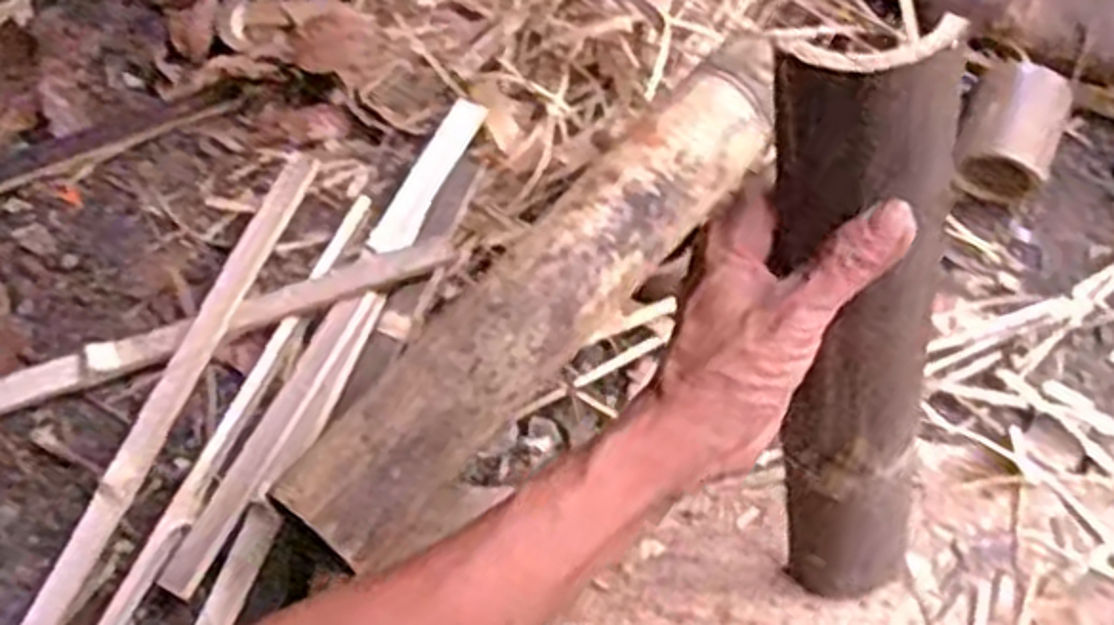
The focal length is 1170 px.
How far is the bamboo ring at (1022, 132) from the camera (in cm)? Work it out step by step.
Opposite edges: (1034, 63), (986, 200)
Real span ~ 10.6 cm
Span in pixels = sqrt((1034 - 986)**2 + (200 - 63)**2) = 145 px
Depth = focal length * real span / span in pixels = 1170 * 10.6 / 145 = 85.5 cm
